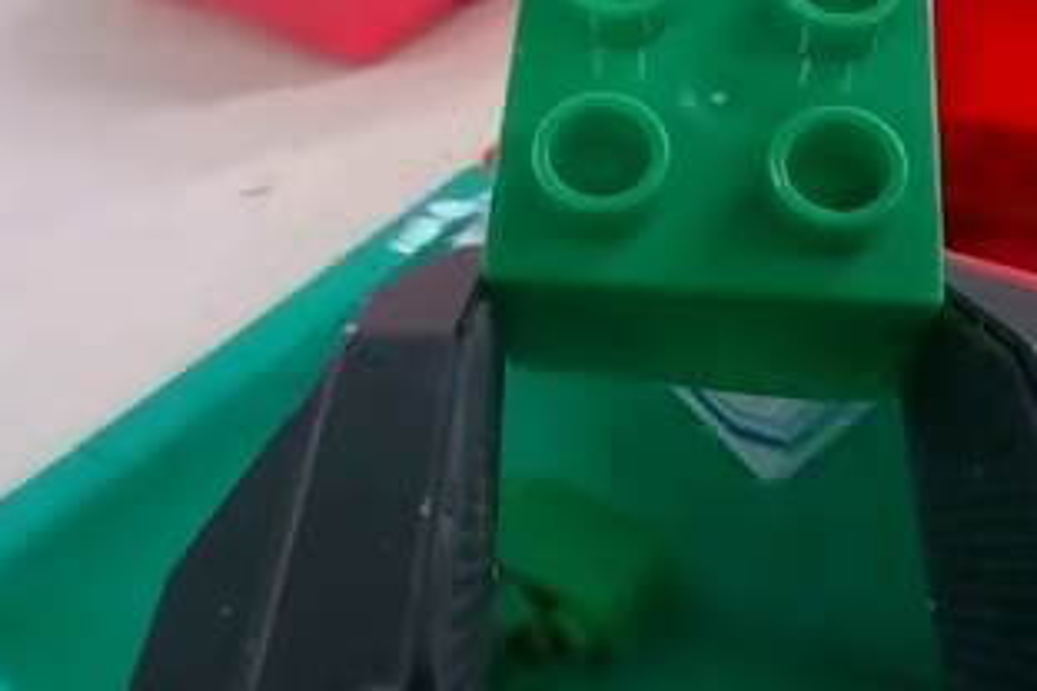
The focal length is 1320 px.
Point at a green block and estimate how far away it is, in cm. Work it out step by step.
Location: (719, 214)
Endpoints: (502, 131), (936, 174)
Apparent span = √((936 − 502)² + (174 − 131)²) = 436 px
Real span ≈ 3.0 cm
Depth = focal length × real span ÷ apparent span = 1320 × 3.0 ÷ 436 = 9.1 cm
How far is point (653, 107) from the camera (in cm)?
9.1
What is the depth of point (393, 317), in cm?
8.3
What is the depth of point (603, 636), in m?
0.208
